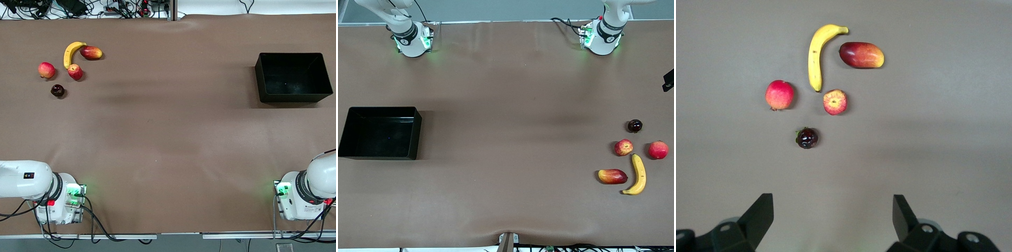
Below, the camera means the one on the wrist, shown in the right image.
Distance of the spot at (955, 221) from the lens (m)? About 0.656 meters from the camera.
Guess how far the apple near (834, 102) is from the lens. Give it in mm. Maybe 540 millimeters.
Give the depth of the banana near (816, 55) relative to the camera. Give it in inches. Around 21.6 inches.
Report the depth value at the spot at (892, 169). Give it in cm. About 63.2 centimeters from the camera.
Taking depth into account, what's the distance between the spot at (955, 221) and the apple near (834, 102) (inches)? Somewhere around 21.7 inches.
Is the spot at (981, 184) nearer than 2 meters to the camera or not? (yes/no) Yes
